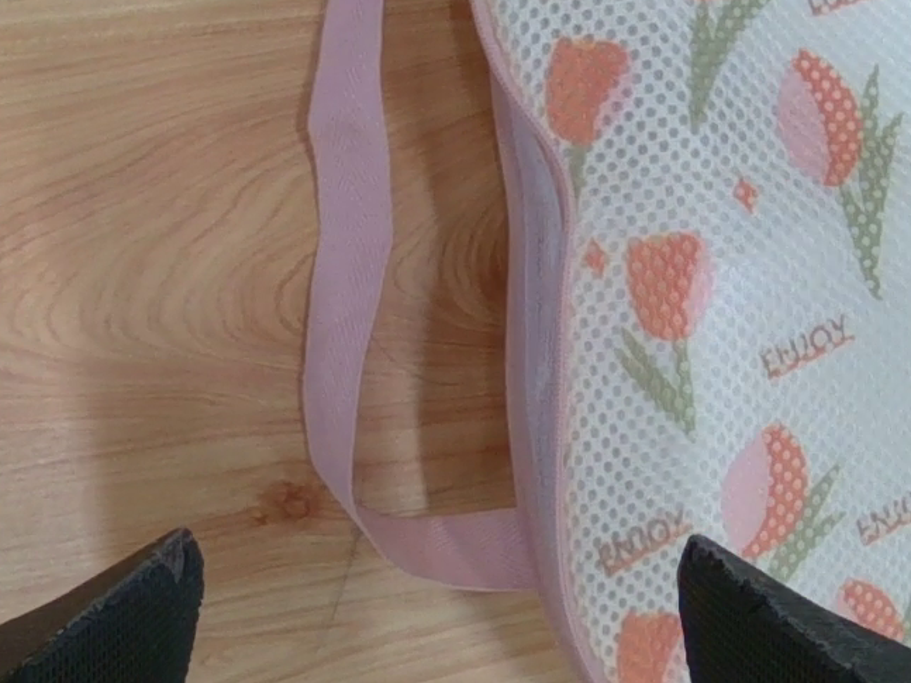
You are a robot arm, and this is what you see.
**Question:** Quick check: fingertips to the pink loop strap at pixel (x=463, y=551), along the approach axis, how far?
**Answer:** Approx. 4.8 cm

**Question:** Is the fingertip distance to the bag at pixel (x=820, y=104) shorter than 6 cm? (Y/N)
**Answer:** N

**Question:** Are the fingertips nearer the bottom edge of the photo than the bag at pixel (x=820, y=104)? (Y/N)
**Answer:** Y

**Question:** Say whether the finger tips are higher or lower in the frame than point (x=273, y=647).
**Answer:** Higher

